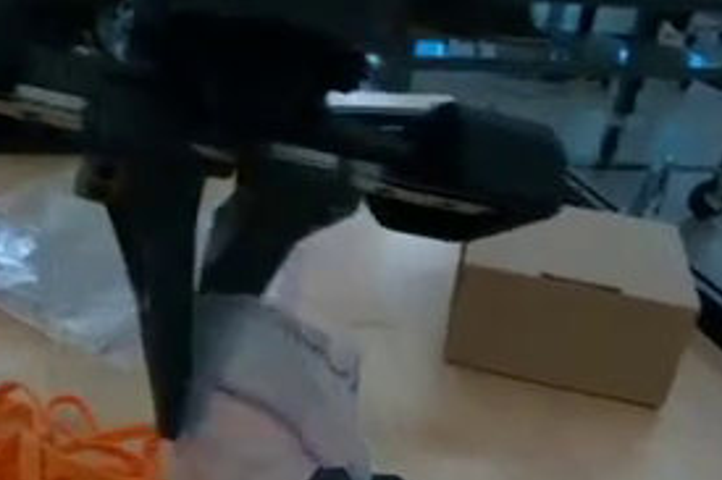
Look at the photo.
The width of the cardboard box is 10.3 centimetres.
